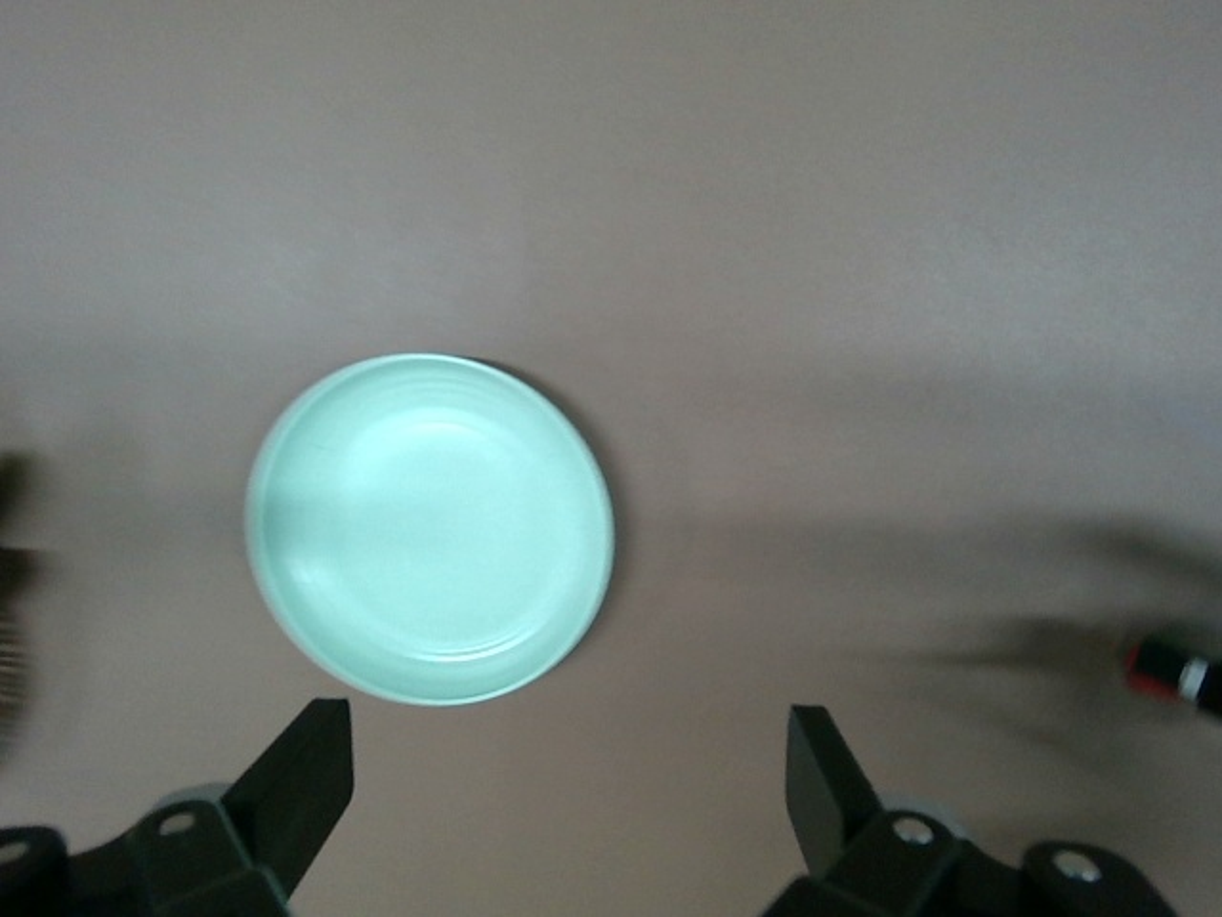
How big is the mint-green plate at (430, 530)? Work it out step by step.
Physical size ~ 20.1 cm
Edge pixels: (247, 530), (611, 530)
Size in pixels = 611 - 247 = 364 px
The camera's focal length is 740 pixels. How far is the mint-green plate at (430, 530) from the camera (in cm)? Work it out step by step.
Distance from the camera = focal length * physical size / size in pixels = 740 * 20.1 / 364 = 40.9 cm
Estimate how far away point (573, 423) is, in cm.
41.6
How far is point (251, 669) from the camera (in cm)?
45.1
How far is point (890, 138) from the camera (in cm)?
38.4
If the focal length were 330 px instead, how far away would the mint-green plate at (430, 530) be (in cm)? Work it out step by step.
Distance from the camera = focal length * physical size / size in pixels = 330 * 20.1 / 364 = 18.2 cm
